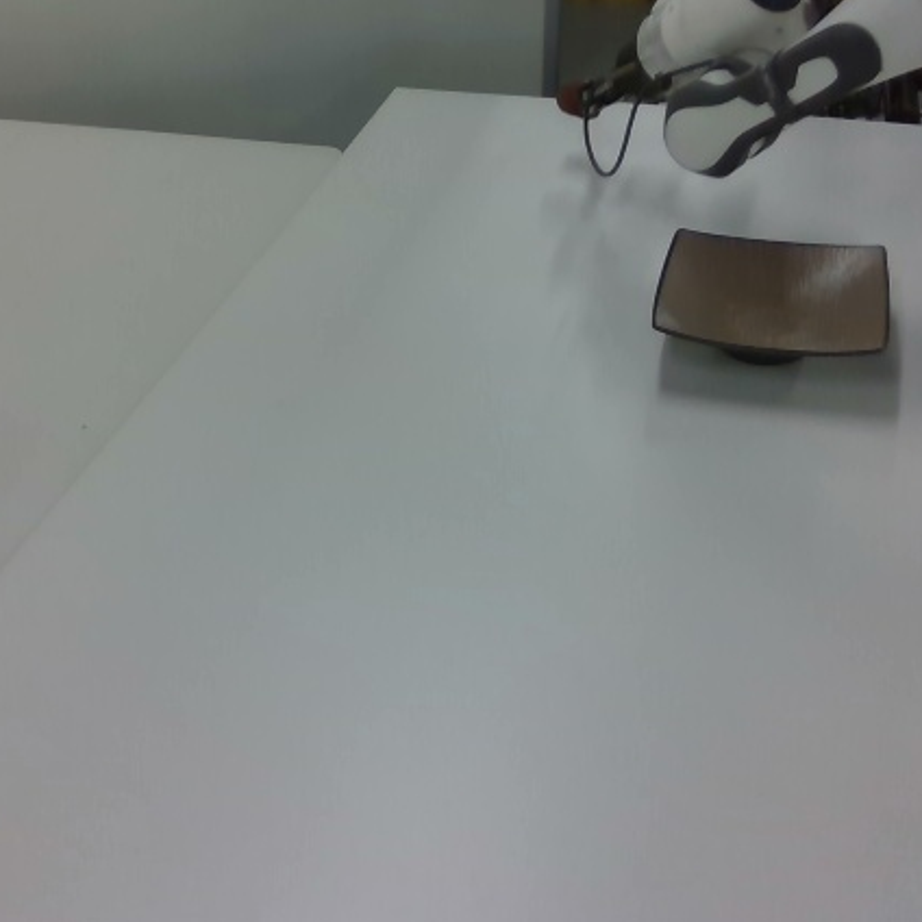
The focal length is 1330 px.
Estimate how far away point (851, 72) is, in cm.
117.7
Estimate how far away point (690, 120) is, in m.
1.321
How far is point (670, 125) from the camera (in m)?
1.347
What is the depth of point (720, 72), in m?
1.333
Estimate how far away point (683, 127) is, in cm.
133.0
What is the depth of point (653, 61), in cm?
143.3
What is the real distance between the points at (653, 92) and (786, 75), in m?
0.281
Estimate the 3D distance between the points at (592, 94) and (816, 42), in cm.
37.0
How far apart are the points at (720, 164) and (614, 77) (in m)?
0.234
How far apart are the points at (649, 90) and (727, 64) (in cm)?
15.1
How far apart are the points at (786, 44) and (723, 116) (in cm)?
10.7
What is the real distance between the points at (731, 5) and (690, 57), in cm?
9.5
